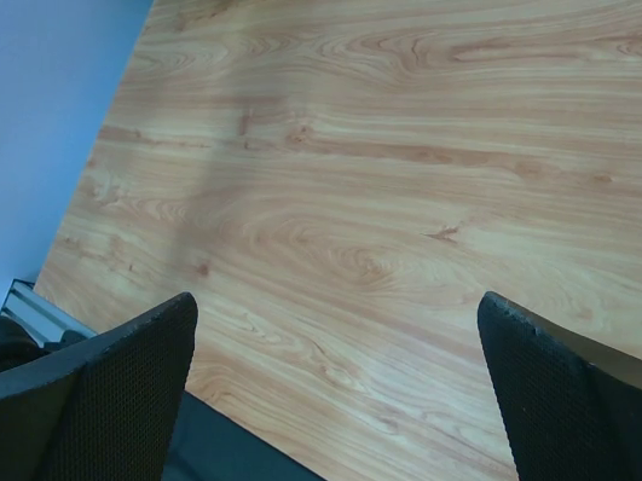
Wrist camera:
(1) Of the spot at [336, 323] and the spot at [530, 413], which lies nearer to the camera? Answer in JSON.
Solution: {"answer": "spot at [530, 413]"}
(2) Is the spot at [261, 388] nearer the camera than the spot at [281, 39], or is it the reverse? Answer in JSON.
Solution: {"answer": "spot at [261, 388]"}
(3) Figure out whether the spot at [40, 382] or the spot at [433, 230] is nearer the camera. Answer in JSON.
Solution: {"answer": "spot at [40, 382]"}
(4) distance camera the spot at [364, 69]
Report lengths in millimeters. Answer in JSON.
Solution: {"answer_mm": 447}
